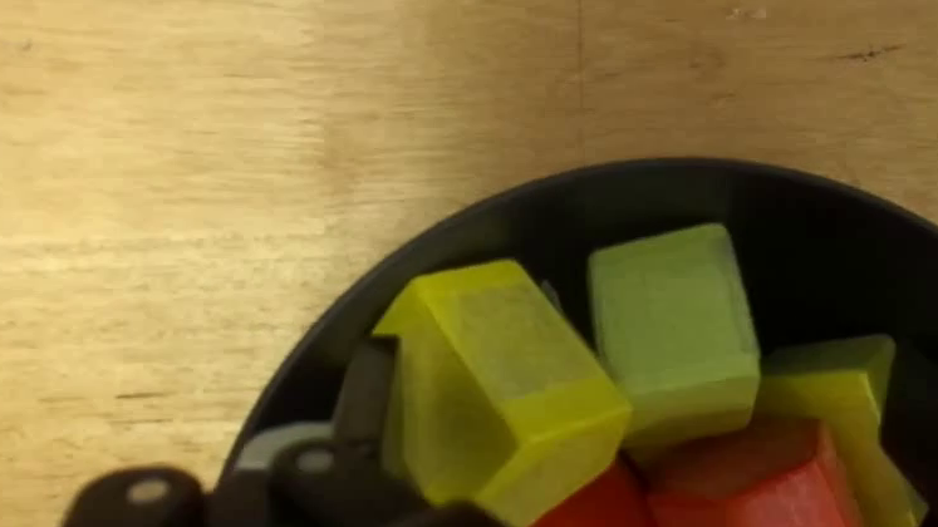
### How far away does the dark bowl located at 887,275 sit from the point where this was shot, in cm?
17.1

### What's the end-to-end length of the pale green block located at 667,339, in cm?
4.1

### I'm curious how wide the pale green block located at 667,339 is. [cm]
2.9

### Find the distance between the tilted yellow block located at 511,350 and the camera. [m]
0.164

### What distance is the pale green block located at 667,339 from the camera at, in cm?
17.5

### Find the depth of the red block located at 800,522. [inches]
6.5

